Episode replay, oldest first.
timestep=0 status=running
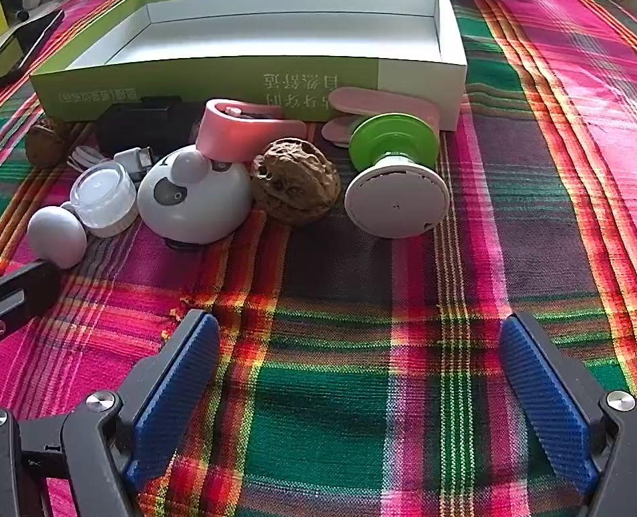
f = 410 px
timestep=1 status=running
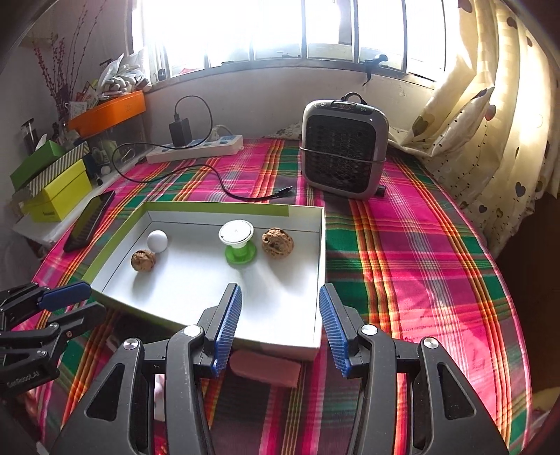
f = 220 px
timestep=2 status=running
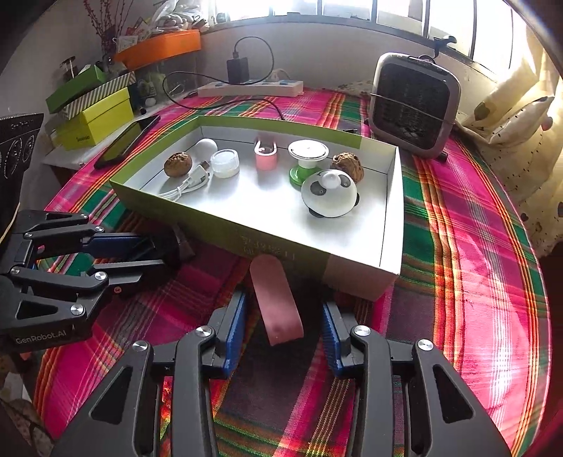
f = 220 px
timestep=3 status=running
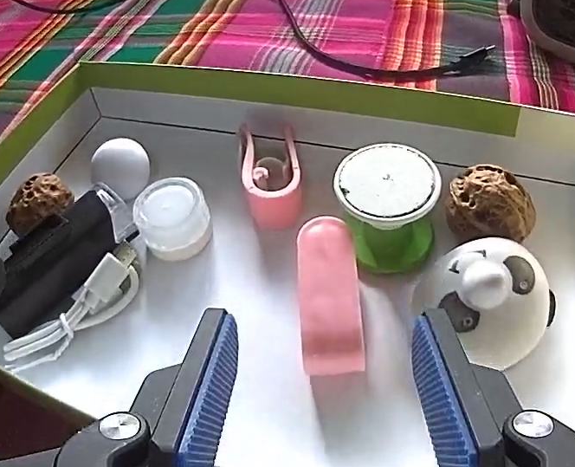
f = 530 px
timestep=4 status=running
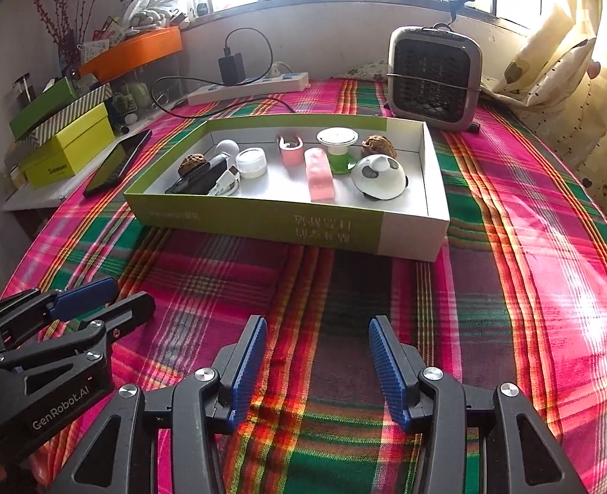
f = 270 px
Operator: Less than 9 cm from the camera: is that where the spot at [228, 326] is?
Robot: nope
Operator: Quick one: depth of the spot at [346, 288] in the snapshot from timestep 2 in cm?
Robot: 11.8 cm
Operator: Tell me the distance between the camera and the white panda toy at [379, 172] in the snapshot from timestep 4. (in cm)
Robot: 19.1 cm
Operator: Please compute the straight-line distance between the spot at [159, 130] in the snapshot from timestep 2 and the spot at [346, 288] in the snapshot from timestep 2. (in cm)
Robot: 37.9 cm
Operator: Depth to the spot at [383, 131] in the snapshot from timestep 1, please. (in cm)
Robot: 21.6 cm
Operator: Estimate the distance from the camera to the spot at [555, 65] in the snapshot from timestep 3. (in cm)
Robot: 24.9 cm
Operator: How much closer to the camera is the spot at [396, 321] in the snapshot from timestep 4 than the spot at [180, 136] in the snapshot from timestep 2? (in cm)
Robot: 8.8 cm
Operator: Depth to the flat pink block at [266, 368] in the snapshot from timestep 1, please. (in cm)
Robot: 12.1 cm
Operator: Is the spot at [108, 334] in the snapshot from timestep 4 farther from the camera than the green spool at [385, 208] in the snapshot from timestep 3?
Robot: nope
